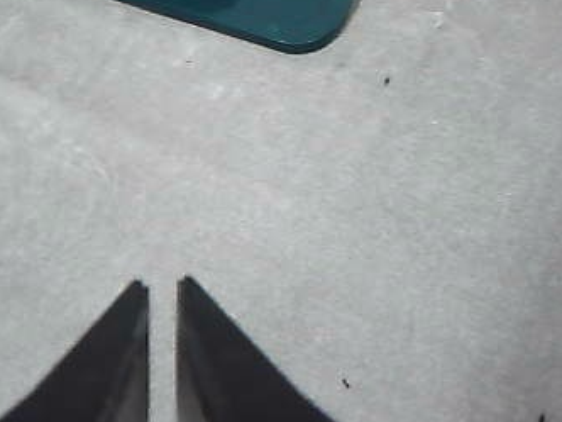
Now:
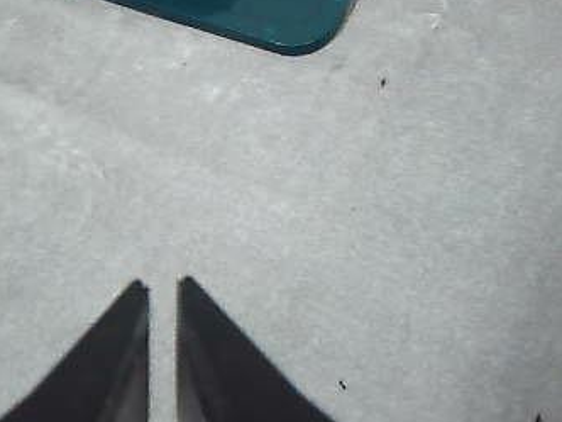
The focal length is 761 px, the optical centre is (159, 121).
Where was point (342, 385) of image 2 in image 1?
[346, 383]
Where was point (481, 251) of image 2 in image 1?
[485, 250]
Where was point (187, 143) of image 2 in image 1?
[190, 141]
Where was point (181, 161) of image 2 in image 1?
[185, 159]
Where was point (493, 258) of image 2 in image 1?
[496, 257]
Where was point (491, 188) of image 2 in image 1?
[495, 188]
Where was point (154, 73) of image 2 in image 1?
[158, 71]
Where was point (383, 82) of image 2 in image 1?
[387, 80]
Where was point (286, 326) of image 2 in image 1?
[289, 324]
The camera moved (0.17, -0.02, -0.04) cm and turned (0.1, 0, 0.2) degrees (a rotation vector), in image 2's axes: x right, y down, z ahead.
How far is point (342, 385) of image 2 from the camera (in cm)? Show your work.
Same point in image 1: (346, 383)
Lens distortion: small
Corrected for the turn = (346, 383) rotated by (-0.1, 0, -0.2) degrees = (347, 384)
Shift in x = 347 − 342 = 5 px, too small to triangulate
Depth ≈ 31.9 cm
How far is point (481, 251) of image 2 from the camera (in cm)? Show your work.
Same point in image 1: (485, 250)
Lens distortion: small
Corrected for the turn = (485, 250) rotated by (-0.1, 0, -0.2) degrees = (486, 250)
Shift in x = 486 − 481 = 5 px, too small to triangulate
Depth ≈ 33.8 cm
